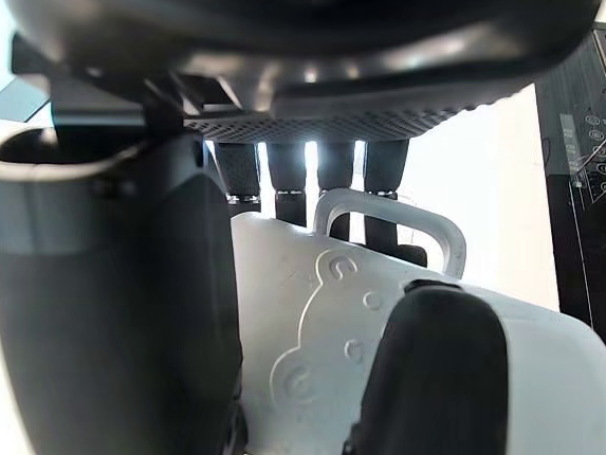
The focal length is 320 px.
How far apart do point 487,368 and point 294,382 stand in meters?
0.04

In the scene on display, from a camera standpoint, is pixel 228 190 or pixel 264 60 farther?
pixel 228 190

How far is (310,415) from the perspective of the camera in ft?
0.22

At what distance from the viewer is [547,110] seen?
361 mm

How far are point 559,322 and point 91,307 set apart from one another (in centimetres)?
9.4

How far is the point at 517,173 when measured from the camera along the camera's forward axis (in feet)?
0.98

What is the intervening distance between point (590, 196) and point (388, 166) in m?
0.31

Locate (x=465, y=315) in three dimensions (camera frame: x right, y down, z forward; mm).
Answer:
(31, 17, 59)

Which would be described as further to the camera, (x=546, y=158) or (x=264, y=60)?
(x=546, y=158)

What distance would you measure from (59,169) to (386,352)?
59 millimetres

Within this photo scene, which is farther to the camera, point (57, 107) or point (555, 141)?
point (555, 141)

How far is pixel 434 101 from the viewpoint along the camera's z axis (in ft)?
0.18

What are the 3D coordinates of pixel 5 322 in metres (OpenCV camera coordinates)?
(-0.042, 0.013, 0.046)

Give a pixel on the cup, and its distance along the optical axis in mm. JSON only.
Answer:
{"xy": [303, 348], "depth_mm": 74}

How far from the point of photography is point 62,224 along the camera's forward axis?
44mm

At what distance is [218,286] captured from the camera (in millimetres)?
62

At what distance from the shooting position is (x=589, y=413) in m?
0.06

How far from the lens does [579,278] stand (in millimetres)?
253
